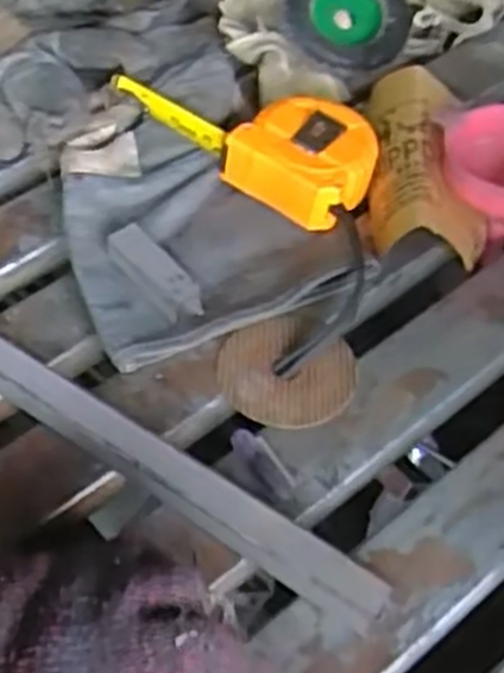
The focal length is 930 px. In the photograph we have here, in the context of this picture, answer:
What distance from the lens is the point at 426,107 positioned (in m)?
0.573

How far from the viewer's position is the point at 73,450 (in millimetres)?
460

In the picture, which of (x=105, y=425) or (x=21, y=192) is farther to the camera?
(x=21, y=192)

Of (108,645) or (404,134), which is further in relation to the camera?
(404,134)

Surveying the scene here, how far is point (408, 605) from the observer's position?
1.367 feet

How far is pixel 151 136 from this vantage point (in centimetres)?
58.2

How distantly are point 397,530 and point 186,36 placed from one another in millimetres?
341

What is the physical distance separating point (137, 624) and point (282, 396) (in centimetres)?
17.7

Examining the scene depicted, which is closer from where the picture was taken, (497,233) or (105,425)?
(105,425)

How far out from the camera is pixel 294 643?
1.321 ft

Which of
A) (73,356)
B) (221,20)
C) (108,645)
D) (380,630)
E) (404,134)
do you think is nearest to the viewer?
(108,645)

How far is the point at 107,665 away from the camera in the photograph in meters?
0.319

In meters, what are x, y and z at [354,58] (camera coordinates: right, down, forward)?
(0.069, -0.189, 0.638)

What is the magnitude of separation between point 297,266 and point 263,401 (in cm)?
9.6

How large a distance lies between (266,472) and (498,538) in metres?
0.109

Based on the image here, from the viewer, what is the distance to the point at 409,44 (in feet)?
2.162

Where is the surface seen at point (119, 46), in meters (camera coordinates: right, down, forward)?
(-0.084, -0.184, 0.583)

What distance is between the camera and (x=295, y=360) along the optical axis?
49.5cm

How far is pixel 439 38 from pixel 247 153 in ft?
0.658

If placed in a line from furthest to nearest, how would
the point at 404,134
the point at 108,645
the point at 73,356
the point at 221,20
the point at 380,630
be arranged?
1. the point at 221,20
2. the point at 404,134
3. the point at 73,356
4. the point at 380,630
5. the point at 108,645

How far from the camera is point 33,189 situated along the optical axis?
0.581 metres

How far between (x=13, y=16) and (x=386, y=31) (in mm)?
260

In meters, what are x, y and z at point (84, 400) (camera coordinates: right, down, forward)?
(-0.083, 0.032, 0.456)
